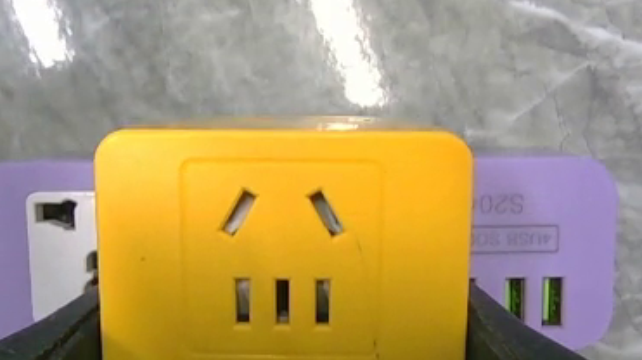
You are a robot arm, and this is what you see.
Query: Suppose the yellow plug adapter is pushed on its left side, camera view. Does it slide toward the purple power strip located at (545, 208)?
A: no
B: yes
Result: B
Query: Which fits the blank to make this true, closer to or farther from: 'the purple power strip is ___ the camera than the yellow plug adapter'?
A: farther from
B: closer to
Result: A
Query: If the image were flipped so that up becomes down, which side of the yellow plug adapter would the purple power strip be on, right or left?
A: left
B: right
Result: B
Query: Moving straight at a fixed speed, which of the yellow plug adapter or the purple power strip would take the camera fewer seconds to touch?
A: the purple power strip
B: the yellow plug adapter
Result: B
